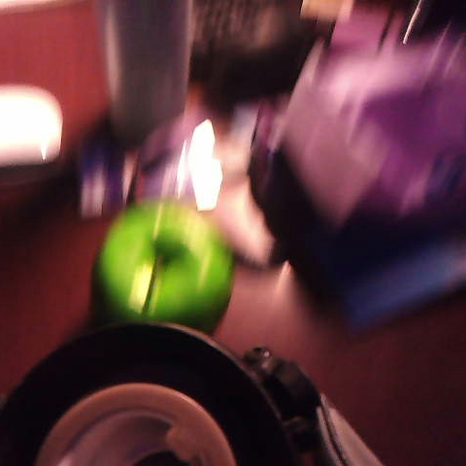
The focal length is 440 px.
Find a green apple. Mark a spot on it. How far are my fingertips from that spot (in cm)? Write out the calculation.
Where the fingertips would meet: at (160, 403), depth ≈ 9.6 cm
Green apple: at (164, 262), depth ≈ 23.5 cm
Forward = object depth - fingertip depth = 23.5 - 9.6 = 13.9 cm
Right of the fingertips ≈ -1.1 cm
Down from the fingertips ≈ -2.1 cm
Straight-line distance = √(forward² + right² + down²) = √(13.9² + (-1.1)² + (-2.1)²) = 14.1 cm
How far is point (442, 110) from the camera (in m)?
0.288
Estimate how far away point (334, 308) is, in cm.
29.9
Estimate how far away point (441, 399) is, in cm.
27.1
